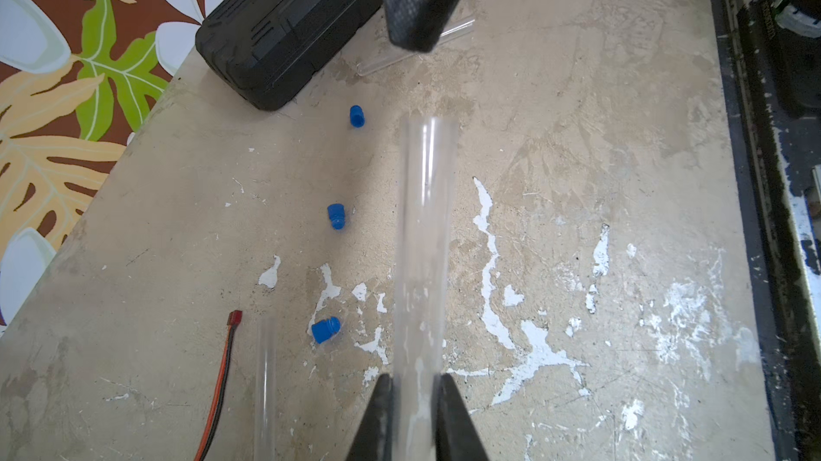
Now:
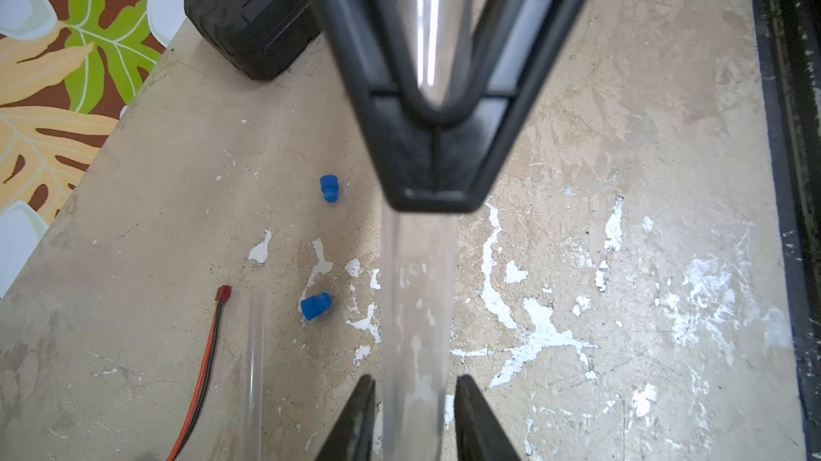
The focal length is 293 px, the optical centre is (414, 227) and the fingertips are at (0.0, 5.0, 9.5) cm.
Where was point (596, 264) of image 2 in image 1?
[586, 288]
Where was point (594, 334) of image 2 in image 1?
[586, 353]
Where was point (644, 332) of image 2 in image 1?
[631, 350]
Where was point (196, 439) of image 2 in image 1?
[211, 460]
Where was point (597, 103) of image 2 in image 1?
[583, 138]
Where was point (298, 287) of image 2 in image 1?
[307, 311]
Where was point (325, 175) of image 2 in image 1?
[332, 204]
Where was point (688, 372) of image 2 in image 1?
[670, 388]
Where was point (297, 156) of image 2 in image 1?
[304, 184]
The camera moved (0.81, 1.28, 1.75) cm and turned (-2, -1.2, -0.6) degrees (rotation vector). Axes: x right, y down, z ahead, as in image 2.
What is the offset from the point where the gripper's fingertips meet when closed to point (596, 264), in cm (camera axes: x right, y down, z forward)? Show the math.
In image 1: (586, 288)
Lens distortion: small, but non-square pixels can throw off triangulation
Estimated depth: about 20.3 cm
Right of the camera = (x - centre x) * depth / focal length = (596 - 414) * 20.3 / 293 = 12.6 cm
Down from the camera = (y - centre y) * depth / focal length = (264 - 227) * 20.3 / 293 = 2.6 cm
Offset = (right, down, depth) - fingertips = (12.6, 2.6, 20.3) - (0.0, 5.0, 9.5) = (12.6, -2.4, 10.8) cm
If I closed now, would that point be between the fingertips? no
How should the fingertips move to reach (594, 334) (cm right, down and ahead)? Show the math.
In image 1: (586, 353)
Lens distortion: small, but non-square pixels can throw off triangulation
Estimated depth: about 18.9 cm
Right of the camera: about 11.7 cm
Down from the camera: about 6.5 cm
Offset = (right, down, depth) - fingertips = (11.7, 6.5, 18.9) - (0.0, 5.0, 9.5) = (11.7, 1.5, 9.4) cm
If I closed now, would that point be between the fingertips? no
